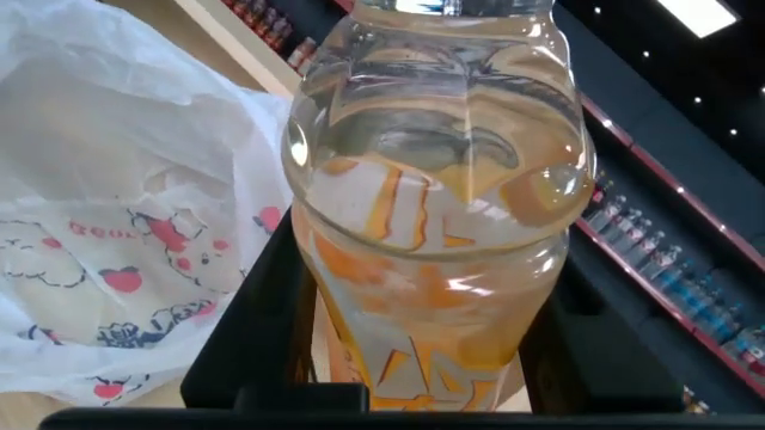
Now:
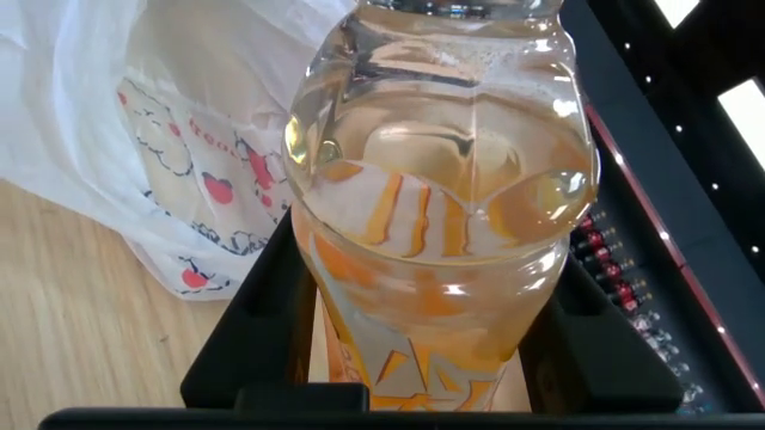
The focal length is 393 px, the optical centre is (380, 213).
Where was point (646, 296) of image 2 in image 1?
[608, 184]
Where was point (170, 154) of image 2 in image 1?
[54, 270]
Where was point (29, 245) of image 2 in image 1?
out of view
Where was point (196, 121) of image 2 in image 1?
[77, 220]
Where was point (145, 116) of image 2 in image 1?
[10, 246]
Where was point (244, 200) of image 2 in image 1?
[156, 276]
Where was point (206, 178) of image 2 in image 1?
[105, 275]
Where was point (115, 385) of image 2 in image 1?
out of view
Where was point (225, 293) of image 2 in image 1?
[147, 387]
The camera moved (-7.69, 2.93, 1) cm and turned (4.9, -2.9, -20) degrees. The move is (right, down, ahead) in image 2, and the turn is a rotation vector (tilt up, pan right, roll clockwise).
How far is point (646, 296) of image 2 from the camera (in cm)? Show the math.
In image 1: (608, 184)
Lens distortion: small
Without the rotation = (608, 184) rotated by (-4.9, 2.9, 20) degrees = (627, 303)
Shift in x = 627 - 646 = -19 px
Pixels from centre = 627 - 380 = 247 px
Depth = (focal length × move right - pixels from centre × move ahead) / shift = (393 × (-7.69) - 247 × 1) / (-19) = (-3022.17 - 247) / (-19) = -3269.17 / (-19) = 172.1 cm
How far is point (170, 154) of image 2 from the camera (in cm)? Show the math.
In image 1: (54, 270)
Lens distortion: small
Without the rotation = (54, 270) rotated by (-4.9, 2.9, 20) degrees = (79, 193)
Shift in x = 79 - 170 = -91 px
Pixels from centre = 79 - 380 = -301 px
Depth = (focal length × move right - pixels from centre × move ahead) / shift = (393 × (-7.69) - (-301) × 1) / (-91) = (-3022.17 - (-301)) / (-91) = -2721.17 / (-91) = 29.9 cm
